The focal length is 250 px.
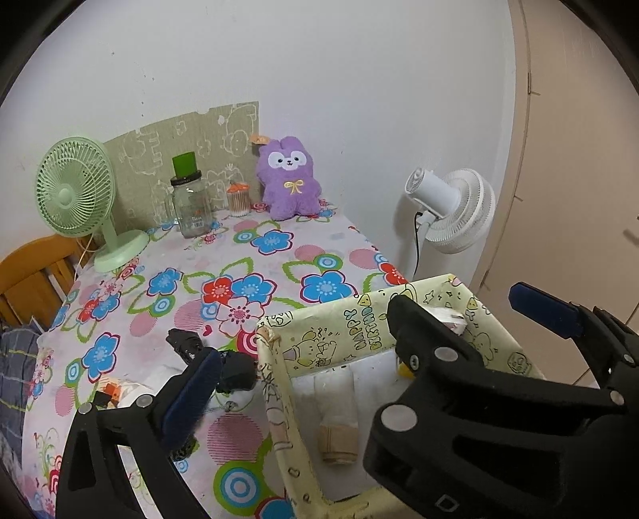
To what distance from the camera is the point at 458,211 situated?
616mm

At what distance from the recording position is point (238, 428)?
198 mm

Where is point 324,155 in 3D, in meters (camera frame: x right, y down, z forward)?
(0.007, -0.346, 0.628)

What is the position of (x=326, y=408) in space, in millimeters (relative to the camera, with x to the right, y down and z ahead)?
(3, 116, 200)

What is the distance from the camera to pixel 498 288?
1027mm

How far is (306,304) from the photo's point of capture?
33.5 centimetres

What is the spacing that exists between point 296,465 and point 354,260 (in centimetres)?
34.5

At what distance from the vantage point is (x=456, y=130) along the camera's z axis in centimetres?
68.3

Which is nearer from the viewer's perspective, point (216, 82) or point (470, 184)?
point (216, 82)

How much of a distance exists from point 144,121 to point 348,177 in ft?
1.981

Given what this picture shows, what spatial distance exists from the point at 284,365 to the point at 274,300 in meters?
0.144

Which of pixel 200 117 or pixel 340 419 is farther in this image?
pixel 200 117

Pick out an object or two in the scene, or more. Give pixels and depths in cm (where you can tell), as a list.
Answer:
- beige roll (338, 432): 17.7 cm
- small container (239, 199): 54.5 cm
- purple plush (289, 185): 51.6 cm
- green fan (78, 187)
- table (279, 255): 42.8 cm
- jar (190, 205): 45.0 cm

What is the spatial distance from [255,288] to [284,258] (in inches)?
3.47

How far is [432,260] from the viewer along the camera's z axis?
1.058 m

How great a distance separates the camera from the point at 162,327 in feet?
0.968

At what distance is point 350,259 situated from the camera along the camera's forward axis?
1.368ft

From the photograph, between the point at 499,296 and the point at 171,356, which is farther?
the point at 499,296
